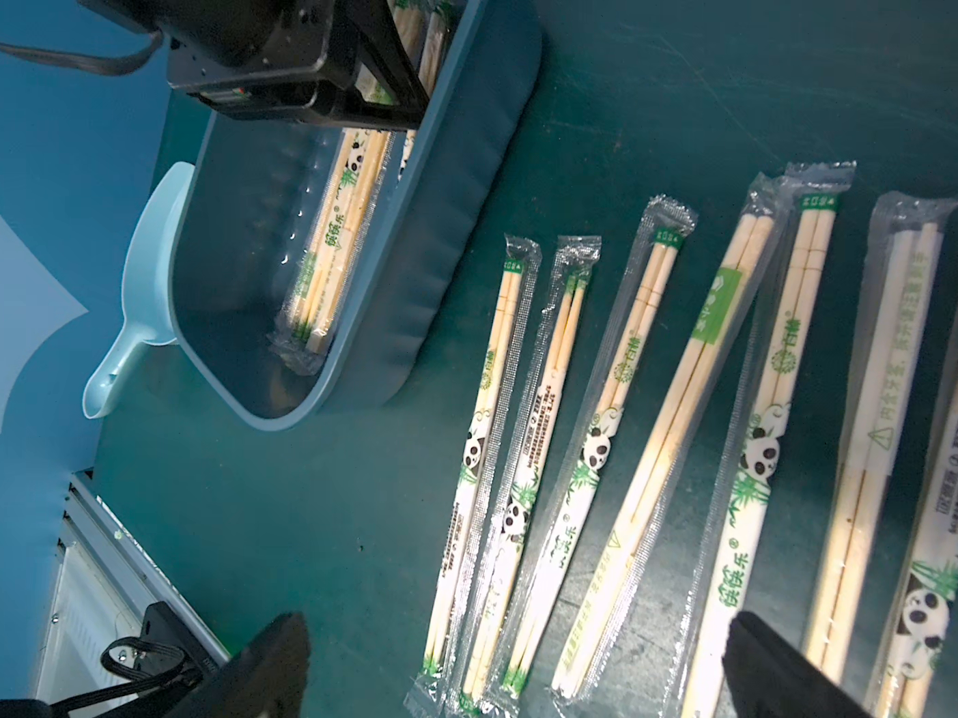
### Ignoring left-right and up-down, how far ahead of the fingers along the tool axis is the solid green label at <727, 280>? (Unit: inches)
4.5

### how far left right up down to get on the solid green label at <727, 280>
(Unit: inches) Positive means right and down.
(3.3, -1.8)

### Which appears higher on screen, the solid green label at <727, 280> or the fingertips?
the solid green label at <727, 280>

